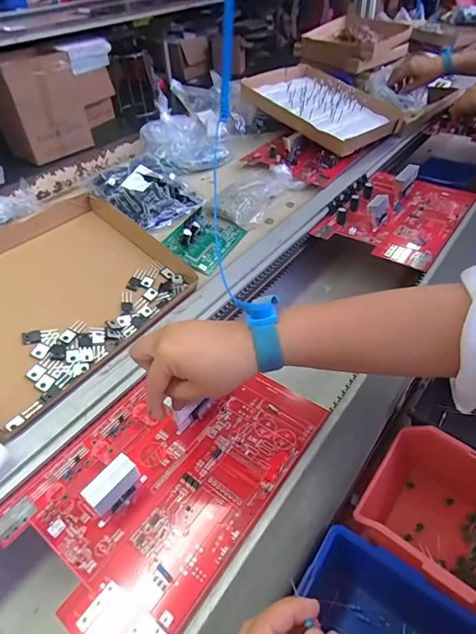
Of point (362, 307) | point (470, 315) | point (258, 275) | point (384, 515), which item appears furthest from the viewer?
point (258, 275)

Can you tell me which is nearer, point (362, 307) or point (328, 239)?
point (362, 307)

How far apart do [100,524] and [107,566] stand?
36mm

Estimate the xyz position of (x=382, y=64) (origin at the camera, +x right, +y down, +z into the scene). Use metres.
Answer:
(0.434, -0.760, 1.207)

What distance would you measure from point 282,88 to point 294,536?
971 millimetres

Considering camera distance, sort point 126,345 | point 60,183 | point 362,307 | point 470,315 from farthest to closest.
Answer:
point 60,183 → point 126,345 → point 362,307 → point 470,315

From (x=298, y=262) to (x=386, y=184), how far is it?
0.273 metres

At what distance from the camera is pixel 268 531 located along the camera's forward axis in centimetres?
33.5

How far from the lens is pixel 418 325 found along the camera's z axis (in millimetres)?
301

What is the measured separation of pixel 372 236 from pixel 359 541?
19.34 inches

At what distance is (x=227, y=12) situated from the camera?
439mm

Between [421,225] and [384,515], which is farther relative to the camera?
[421,225]

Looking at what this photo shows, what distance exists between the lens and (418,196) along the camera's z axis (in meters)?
0.768

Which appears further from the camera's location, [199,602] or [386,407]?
[386,407]

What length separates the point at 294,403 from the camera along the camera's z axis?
440 millimetres

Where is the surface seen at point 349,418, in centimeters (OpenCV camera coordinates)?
(11.1, 10.0, 39.7)

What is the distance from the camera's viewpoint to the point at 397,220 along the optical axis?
2.311ft

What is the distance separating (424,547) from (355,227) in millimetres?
485

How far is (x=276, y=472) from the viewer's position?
38.2 cm

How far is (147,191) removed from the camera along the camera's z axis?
2.393ft

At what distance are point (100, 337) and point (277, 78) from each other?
0.842 meters

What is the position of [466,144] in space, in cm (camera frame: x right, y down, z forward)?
(57.4, -43.2, 100.5)

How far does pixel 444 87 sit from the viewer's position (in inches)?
43.18
